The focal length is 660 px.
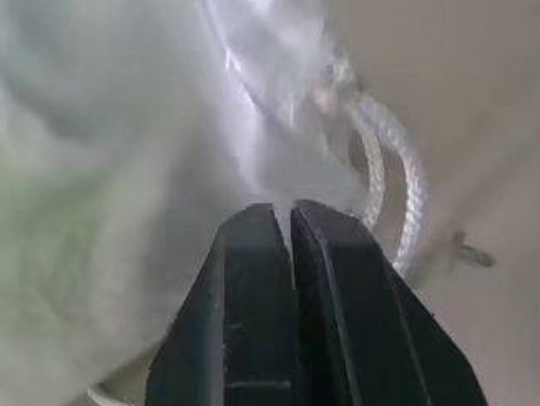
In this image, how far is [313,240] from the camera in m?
0.081

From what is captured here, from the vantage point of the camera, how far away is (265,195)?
0.352 feet

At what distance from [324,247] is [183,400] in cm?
2.5

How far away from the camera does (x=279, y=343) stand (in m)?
0.066

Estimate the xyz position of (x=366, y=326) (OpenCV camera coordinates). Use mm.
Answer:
(10, 13, 69)

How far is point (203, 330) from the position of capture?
69 millimetres

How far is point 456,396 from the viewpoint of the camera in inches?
2.53

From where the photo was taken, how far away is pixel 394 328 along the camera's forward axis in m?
0.069

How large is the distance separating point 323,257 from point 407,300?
0.036 ft

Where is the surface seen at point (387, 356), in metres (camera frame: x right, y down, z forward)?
(0.012, 0.015, 0.067)

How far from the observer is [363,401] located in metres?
0.063

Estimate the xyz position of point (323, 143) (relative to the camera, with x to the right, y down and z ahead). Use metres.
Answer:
(0.009, -0.010, 0.111)

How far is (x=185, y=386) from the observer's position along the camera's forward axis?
0.210ft

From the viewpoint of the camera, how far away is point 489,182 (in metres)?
0.114
